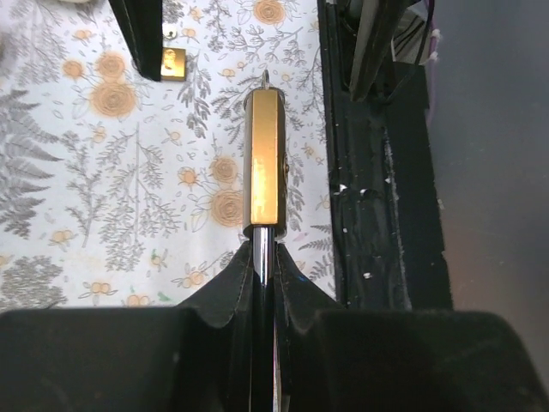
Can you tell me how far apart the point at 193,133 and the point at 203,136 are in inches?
0.45

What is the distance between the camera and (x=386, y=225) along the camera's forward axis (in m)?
0.373

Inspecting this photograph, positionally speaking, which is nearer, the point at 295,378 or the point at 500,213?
the point at 295,378

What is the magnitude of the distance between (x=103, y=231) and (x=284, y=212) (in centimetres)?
26.9

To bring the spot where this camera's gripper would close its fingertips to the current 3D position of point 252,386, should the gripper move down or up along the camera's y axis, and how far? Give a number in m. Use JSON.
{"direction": "down", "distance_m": 0.033}

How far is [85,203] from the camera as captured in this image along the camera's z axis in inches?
12.82

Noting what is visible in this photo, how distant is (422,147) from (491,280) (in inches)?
6.72

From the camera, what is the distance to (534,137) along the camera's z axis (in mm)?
439

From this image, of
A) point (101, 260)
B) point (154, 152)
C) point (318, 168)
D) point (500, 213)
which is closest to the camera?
point (101, 260)

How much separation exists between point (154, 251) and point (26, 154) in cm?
16.1

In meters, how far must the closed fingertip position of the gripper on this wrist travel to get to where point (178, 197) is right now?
0.214

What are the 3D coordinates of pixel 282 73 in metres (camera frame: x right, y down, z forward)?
(0.018, -0.161, 0.399)

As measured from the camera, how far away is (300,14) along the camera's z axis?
0.426m

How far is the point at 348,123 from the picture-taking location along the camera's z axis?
399 mm

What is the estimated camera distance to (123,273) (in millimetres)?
315

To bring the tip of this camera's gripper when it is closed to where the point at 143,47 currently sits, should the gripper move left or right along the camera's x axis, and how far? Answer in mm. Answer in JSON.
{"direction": "left", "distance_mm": 44}

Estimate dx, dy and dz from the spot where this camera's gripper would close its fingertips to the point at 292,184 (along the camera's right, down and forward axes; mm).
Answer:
(29, -45, 216)

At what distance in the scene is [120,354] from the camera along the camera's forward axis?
31 millimetres

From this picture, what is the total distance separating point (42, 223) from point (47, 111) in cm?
11.8

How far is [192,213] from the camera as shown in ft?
1.116

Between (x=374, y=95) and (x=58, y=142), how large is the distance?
0.357m

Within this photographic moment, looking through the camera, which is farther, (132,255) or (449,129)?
(449,129)

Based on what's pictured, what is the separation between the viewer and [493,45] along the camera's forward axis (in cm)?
46.8

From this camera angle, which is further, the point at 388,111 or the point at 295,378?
the point at 388,111

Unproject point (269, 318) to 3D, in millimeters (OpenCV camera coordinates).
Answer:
(1, 33, 101)

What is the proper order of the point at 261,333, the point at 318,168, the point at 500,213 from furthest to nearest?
the point at 500,213
the point at 318,168
the point at 261,333

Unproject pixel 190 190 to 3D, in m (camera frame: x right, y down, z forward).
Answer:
(-0.079, -0.019, 0.346)
